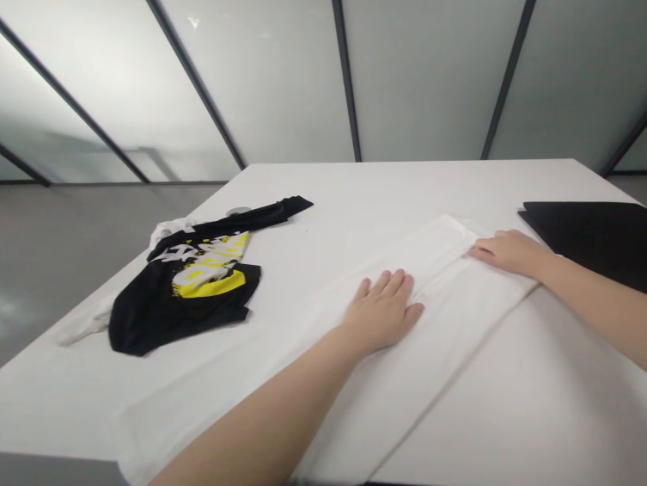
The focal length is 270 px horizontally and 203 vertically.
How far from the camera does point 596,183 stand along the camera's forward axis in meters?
0.624

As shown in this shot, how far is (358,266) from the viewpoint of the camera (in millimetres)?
545

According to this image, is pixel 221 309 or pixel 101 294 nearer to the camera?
pixel 221 309

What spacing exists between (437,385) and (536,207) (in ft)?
1.947

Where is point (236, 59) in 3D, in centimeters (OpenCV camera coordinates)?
(-56.4, -164.7, 184.4)

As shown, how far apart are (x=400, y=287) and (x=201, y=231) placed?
0.478 meters

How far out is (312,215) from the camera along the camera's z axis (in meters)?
0.735

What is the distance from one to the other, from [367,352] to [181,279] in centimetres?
38.9

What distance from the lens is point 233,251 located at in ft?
2.133

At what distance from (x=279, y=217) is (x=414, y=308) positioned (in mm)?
459

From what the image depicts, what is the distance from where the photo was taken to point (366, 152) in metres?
2.120

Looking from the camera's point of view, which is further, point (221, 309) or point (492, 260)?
point (221, 309)

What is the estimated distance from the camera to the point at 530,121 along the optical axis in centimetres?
157.7

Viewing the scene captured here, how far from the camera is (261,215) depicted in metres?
0.725

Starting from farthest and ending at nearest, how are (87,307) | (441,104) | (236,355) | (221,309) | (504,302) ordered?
1. (441,104)
2. (87,307)
3. (221,309)
4. (236,355)
5. (504,302)

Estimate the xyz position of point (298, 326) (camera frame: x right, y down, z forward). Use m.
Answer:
(-0.034, 0.178, 0.470)

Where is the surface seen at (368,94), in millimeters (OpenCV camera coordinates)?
(317, -1365, 1733)

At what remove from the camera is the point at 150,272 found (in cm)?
59.2

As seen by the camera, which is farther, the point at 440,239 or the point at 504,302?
the point at 440,239

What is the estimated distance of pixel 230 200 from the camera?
88.9cm

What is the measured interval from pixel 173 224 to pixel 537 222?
0.864m

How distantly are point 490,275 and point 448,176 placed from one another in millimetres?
486

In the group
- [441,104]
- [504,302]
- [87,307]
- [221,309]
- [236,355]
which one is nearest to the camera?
[504,302]
